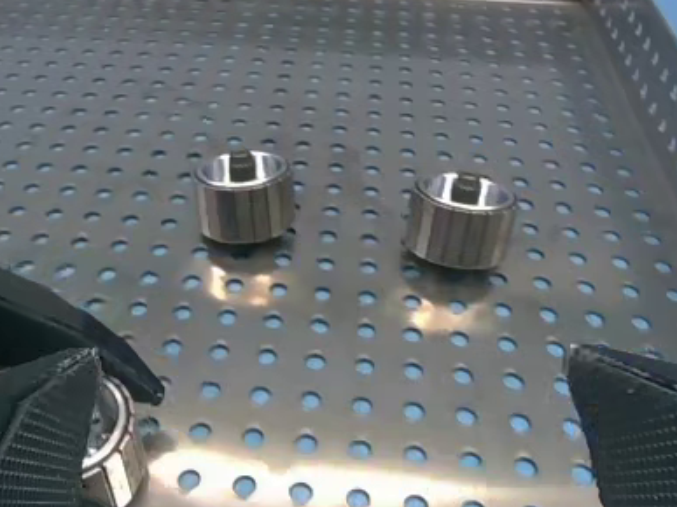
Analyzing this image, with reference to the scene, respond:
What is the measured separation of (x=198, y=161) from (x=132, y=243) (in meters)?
0.055

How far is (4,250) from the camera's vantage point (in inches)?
9.32

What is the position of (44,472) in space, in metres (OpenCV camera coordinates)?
(-0.035, 0.026, 0.078)

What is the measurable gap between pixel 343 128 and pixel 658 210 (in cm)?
13.0

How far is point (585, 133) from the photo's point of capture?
323 mm

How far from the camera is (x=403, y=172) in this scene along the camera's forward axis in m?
0.293

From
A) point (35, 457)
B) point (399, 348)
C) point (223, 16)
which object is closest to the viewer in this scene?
point (35, 457)

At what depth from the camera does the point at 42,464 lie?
7.8 centimetres

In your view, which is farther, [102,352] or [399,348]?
[399,348]

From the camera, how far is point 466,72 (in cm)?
35.6

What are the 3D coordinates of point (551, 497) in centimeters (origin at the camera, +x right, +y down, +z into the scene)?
(5.6, 6.5, 18.9)

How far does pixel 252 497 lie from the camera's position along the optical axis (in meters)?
0.180

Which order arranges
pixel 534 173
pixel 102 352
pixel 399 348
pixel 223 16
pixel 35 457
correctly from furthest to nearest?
pixel 223 16 > pixel 534 173 > pixel 399 348 > pixel 102 352 > pixel 35 457

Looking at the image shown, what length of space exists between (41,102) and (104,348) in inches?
7.20

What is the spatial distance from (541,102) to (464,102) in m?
0.036

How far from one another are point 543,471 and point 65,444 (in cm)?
14.6

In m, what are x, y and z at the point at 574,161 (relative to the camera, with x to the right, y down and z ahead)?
(0.097, -0.038, 0.306)

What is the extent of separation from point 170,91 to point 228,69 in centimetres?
3.4

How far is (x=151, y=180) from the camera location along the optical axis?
273 millimetres

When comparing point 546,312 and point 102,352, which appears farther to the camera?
point 546,312

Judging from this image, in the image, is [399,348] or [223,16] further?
[223,16]

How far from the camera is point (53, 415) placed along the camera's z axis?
0.268 ft

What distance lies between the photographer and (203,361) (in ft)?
0.693
